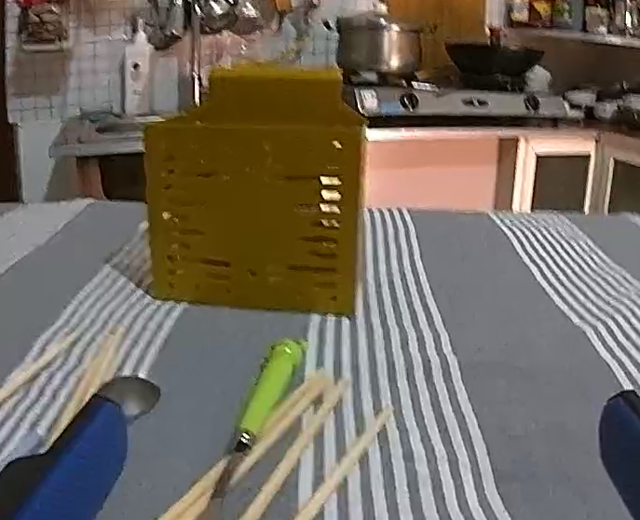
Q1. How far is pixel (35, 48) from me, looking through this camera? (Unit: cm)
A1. Approximately 134.3cm

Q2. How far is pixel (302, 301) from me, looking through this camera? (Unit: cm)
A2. Approximately 40.2cm

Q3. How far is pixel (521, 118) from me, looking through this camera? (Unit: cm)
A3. Approximately 155.0cm

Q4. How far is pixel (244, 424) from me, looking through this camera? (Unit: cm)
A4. Approximately 26.8cm

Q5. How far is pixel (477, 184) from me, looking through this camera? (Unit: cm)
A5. Approximately 156.4cm

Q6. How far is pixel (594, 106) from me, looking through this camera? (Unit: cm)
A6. Approximately 193.4cm

